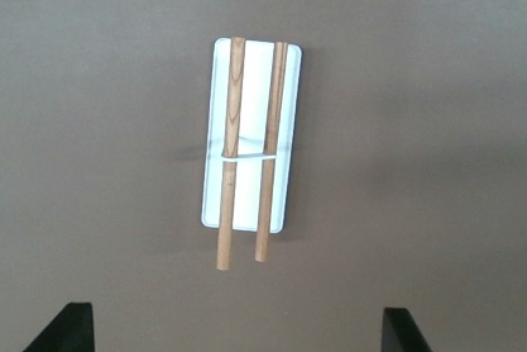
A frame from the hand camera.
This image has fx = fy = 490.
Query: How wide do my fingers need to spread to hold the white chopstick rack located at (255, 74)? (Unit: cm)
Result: 10.3cm.
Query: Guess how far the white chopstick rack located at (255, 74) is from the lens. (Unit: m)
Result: 0.594m.
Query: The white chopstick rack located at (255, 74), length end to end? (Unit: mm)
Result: 226mm.
